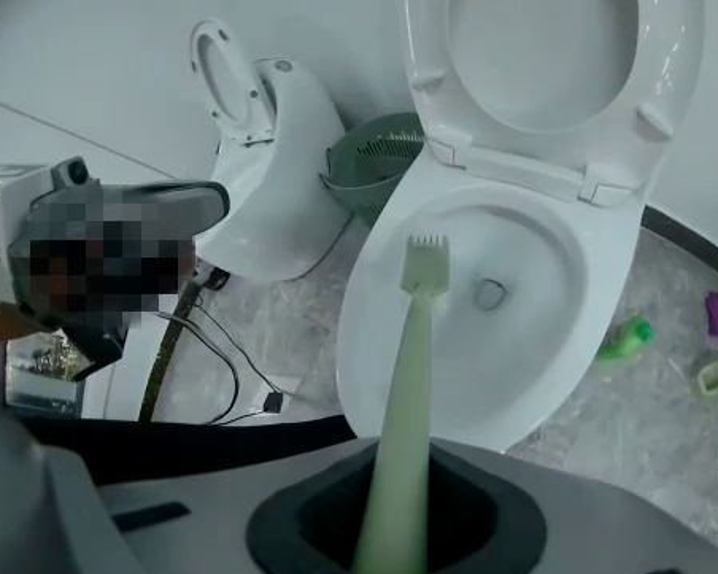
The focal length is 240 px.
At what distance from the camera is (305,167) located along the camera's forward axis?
701 mm

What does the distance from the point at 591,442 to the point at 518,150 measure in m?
0.687

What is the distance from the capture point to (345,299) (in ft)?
1.153

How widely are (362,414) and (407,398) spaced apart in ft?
0.706

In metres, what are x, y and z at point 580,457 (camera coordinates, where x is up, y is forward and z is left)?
(-0.415, 0.342, -0.538)

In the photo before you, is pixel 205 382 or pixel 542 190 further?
pixel 205 382

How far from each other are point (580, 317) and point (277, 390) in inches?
36.43

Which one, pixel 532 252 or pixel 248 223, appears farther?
pixel 248 223

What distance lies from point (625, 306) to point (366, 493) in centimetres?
82.5

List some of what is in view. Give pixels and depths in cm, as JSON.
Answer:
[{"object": "brush handle", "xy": [401, 433], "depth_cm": 8.0}]

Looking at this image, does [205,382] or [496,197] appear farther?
[205,382]

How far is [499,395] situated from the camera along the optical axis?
238 millimetres

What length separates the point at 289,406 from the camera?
31.21 inches

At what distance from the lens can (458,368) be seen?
1.298 feet

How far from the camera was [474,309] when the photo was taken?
495 millimetres

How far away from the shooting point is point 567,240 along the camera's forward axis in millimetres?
260

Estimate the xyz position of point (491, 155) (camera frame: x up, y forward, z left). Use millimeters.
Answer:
(203, 305, -186)

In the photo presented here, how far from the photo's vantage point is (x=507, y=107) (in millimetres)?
258
